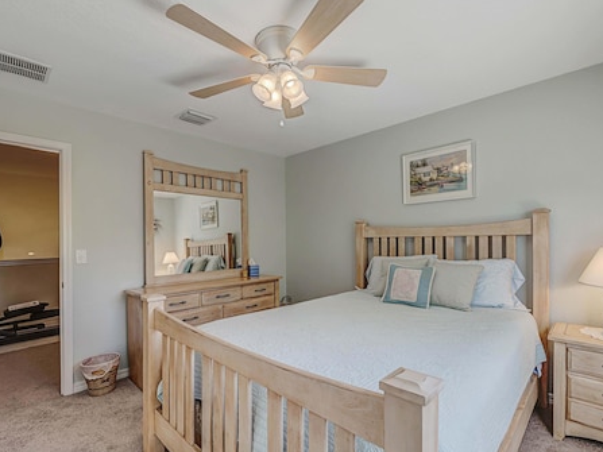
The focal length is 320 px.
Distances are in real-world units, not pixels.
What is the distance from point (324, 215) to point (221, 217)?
4.15ft

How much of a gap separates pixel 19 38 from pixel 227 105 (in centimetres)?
138

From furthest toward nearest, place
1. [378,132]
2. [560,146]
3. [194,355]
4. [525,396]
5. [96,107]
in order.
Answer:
[378,132], [96,107], [560,146], [525,396], [194,355]

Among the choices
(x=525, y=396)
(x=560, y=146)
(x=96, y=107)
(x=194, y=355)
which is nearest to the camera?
(x=194, y=355)

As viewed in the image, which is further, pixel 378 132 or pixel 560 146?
pixel 378 132

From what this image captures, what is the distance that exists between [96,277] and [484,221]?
3522mm

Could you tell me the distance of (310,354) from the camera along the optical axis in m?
1.45

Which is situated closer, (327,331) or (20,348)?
(327,331)

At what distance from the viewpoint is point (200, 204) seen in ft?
12.0

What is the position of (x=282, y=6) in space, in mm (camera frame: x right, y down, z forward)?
(-91, -1116, 1697)

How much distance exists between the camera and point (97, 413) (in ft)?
7.77

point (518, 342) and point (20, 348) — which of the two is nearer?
point (518, 342)

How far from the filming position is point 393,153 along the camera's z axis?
339cm

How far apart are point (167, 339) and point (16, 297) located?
4723 mm

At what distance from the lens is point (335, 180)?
3940 mm

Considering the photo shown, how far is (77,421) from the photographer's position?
226 cm

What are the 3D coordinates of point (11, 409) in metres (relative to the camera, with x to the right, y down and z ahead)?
(-2.23, 1.43, 2.43)

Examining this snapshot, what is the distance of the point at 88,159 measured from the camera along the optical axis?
9.71 feet

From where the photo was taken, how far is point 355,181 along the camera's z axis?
3736mm

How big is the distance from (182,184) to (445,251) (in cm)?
280

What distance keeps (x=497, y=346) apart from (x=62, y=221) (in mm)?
3346

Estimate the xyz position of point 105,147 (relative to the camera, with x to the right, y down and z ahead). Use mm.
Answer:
(-1822, -717, 3071)

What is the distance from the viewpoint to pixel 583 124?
2301mm
